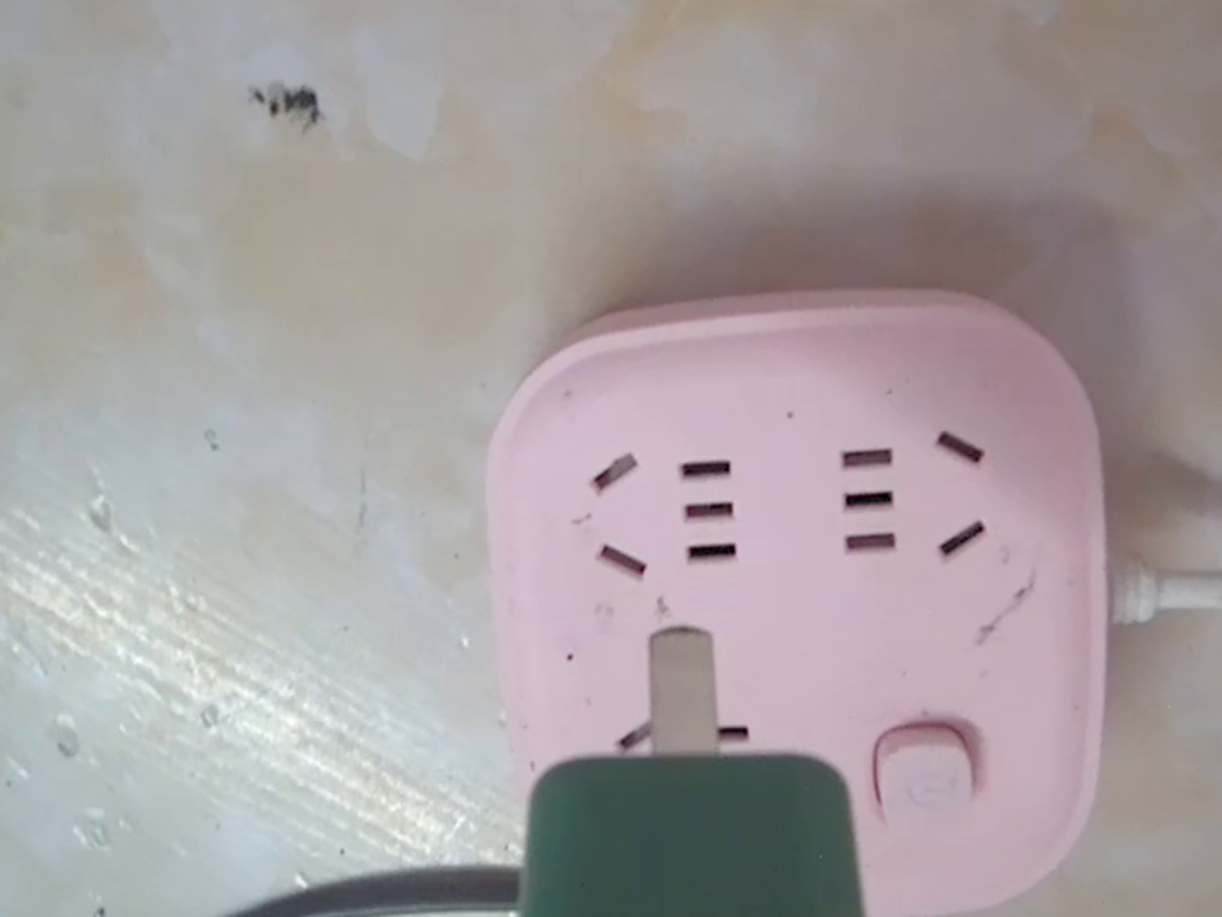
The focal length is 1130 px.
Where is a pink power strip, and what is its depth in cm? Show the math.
Position in the image: (814, 473)
Endpoints: (497, 625), (1108, 593)
Span in pixels = √((1108 − 497)² + (625 − 593)²) = 612 px
Real span ≈ 9.6 cm
Depth = focal length × real span ÷ span in pixels = 1130 × 9.6 ÷ 612 = 17.7 cm
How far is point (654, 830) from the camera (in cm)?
8.7
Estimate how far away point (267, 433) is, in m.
0.21
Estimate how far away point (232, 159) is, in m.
0.20
